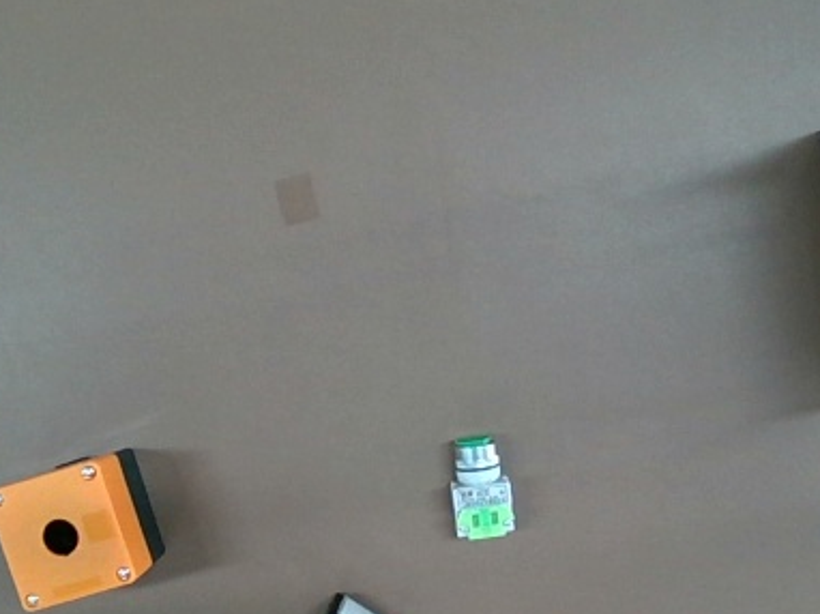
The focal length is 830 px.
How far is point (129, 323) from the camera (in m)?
0.542
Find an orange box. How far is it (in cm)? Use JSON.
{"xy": [78, 531], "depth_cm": 49.2}
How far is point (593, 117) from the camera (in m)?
0.534
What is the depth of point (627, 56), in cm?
53.1
